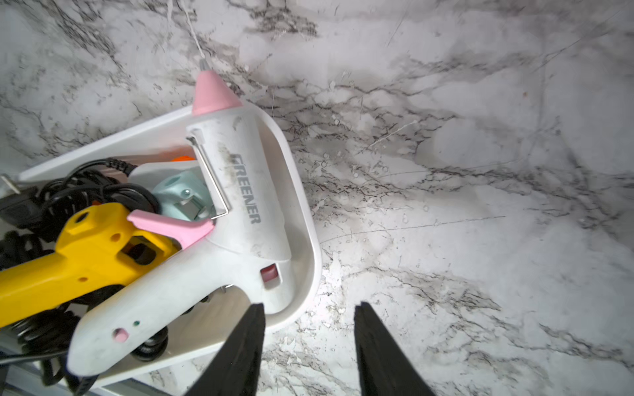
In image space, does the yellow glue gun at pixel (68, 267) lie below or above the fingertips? above
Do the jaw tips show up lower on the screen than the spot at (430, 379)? no
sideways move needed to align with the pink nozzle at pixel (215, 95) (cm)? left: 5.7
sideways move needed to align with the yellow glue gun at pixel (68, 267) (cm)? left: 14.1
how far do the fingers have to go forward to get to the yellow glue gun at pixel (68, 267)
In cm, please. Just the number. 3.3
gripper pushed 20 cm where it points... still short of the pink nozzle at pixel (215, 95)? no
